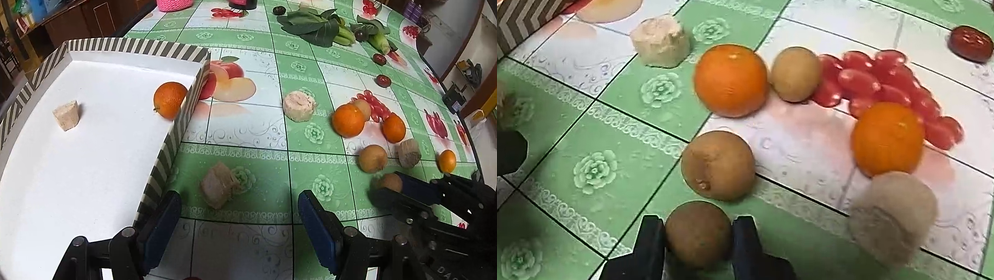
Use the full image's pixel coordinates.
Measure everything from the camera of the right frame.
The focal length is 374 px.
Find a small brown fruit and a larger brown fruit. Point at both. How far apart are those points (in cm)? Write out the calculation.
Small brown fruit: at (699, 234), depth ~ 11.1 cm
Larger brown fruit: at (717, 164), depth ~ 12.6 cm
Offset across the image ~ 2.1 cm
Depth offset = 12.6 - 11.1 = 1.5 cm
Distance = sqrt(offset across the image**2 + depth offset**2) = sqrt(2.1**2 + 1.5**2) = 2.6 cm
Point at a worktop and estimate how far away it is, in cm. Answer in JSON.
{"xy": [807, 5], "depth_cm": 20.6}
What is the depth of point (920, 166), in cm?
13.8
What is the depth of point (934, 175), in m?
0.134
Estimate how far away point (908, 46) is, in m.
0.178
